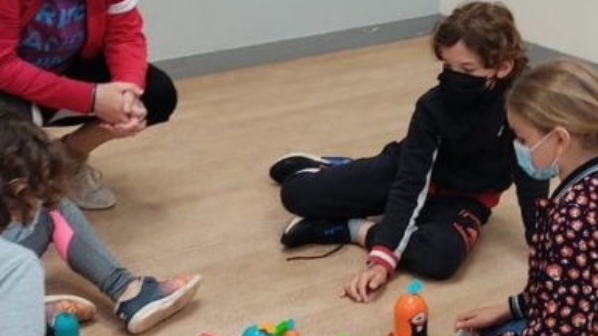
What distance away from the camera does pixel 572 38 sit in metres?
4.38

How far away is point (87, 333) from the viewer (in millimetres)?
2683

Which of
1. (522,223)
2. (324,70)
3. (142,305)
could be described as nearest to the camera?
(142,305)

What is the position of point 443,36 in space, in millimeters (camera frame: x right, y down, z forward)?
(313, -286, 2607)

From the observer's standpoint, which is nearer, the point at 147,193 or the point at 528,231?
the point at 528,231

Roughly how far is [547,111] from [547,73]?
0.23 feet

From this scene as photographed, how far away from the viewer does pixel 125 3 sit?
3.19m

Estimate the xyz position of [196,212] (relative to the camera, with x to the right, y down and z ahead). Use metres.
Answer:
(-0.28, 0.12, 3.30)

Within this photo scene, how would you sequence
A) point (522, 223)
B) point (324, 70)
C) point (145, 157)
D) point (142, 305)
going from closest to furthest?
point (142, 305) < point (522, 223) < point (145, 157) < point (324, 70)

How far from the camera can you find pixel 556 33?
445 centimetres

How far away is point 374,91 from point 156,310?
6.19ft

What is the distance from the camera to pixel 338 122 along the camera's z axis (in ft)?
13.1

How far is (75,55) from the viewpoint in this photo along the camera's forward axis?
128 inches

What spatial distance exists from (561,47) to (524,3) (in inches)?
9.8

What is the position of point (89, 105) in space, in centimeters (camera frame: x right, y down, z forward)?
(-53, -16, 307)

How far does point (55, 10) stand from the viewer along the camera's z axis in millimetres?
3079

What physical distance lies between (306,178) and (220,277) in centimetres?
41

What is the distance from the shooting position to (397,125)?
12.9ft

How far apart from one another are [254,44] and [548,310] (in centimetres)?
284

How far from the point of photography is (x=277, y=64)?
470cm

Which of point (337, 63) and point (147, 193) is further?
point (337, 63)

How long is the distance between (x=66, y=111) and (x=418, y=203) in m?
0.99
